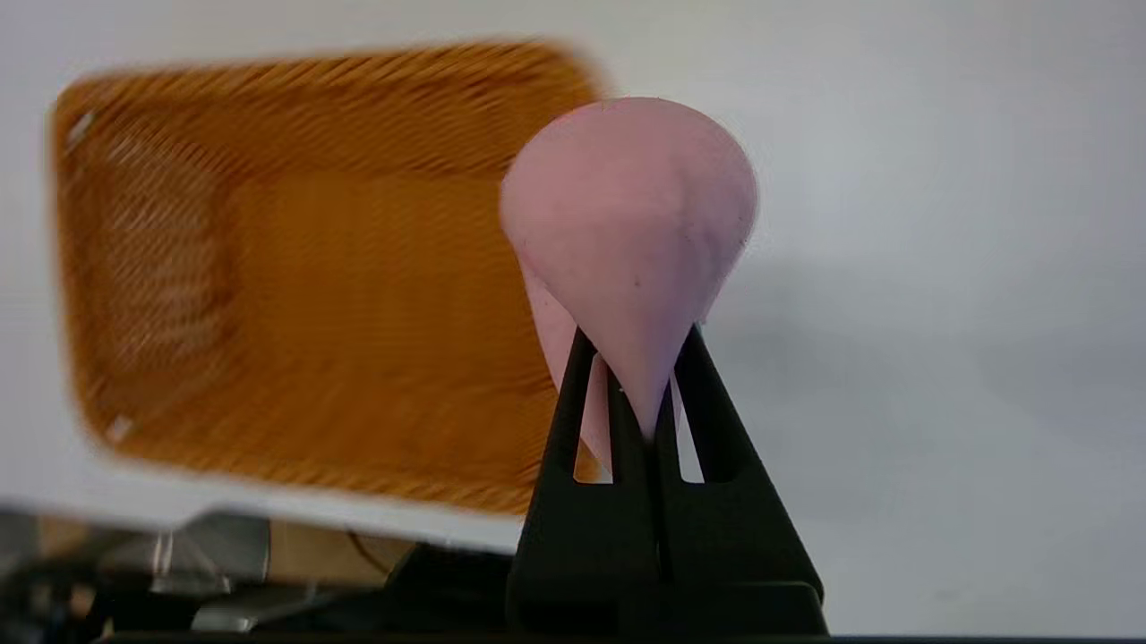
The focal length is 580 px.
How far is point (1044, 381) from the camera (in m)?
0.268
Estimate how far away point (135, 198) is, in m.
0.321
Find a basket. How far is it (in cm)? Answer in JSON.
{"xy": [304, 338], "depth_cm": 36.5}
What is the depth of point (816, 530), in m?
0.299
